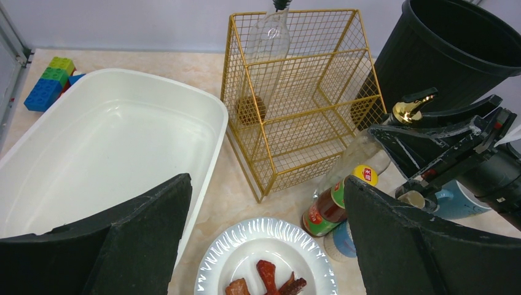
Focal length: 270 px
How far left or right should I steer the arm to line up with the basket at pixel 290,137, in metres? Right 0.056 m.
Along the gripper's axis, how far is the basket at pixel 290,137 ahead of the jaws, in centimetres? 31.8 cm.
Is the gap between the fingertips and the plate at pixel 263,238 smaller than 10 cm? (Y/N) N.
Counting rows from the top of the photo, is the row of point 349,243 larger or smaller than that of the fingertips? Larger.
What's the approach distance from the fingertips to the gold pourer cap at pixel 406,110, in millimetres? 148 mm.
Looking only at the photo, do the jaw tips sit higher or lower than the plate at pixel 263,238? Higher.
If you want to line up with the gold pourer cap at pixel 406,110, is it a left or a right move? Right.
